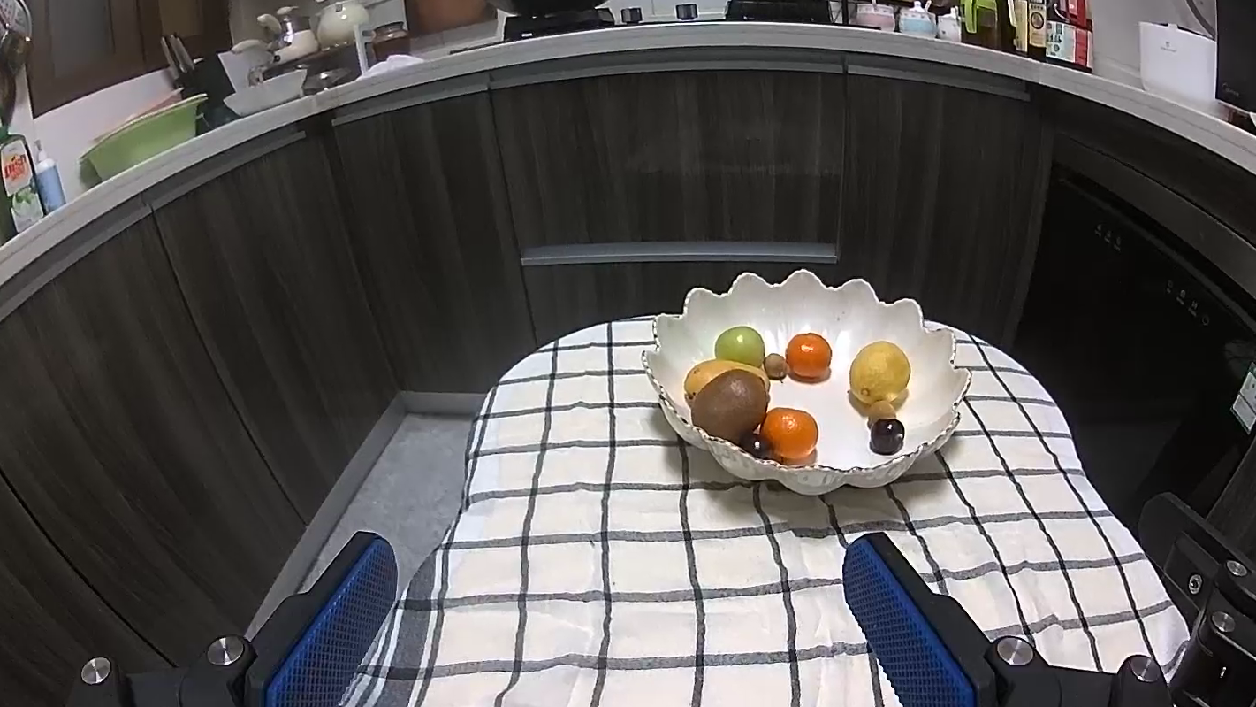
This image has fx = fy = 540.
Relative to where the white scalloped bowl near column 848, row 313 is in the frame, is the checked cloth near column 623, row 704 up or down? down
Is the kiwi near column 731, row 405 broader than 0.1 m? No.
I'm trying to figure out the layout here. Is the checked cloth near column 623, row 704 on the left or the right of the lemon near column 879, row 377 in the photo? left
Can you tell me if the checked cloth near column 623, row 704 is right or left of the white scalloped bowl near column 848, row 313 in this shot? left
